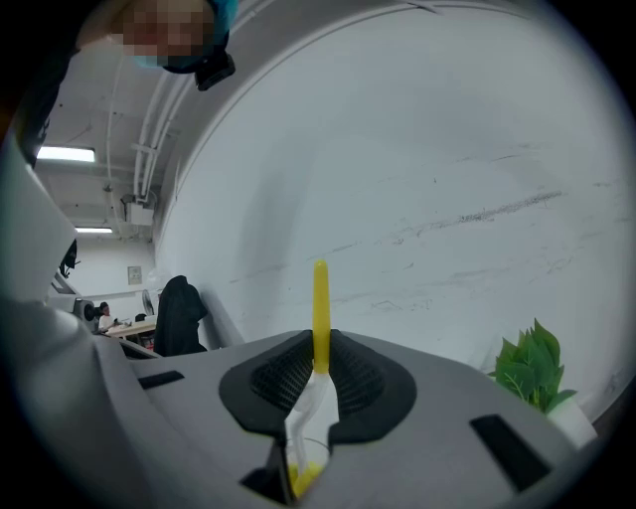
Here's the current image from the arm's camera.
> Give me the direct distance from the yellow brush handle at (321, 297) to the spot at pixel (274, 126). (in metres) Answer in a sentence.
The distance of the yellow brush handle at (321, 297) from the spot at pixel (274, 126) is about 0.63 metres.
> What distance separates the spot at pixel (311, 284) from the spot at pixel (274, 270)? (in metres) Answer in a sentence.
The 3D distance between the spot at pixel (311, 284) and the spot at pixel (274, 270) comes to 0.13 metres.
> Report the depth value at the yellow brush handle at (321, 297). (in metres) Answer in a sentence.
The distance between the lens and the yellow brush handle at (321, 297) is 0.11 metres.
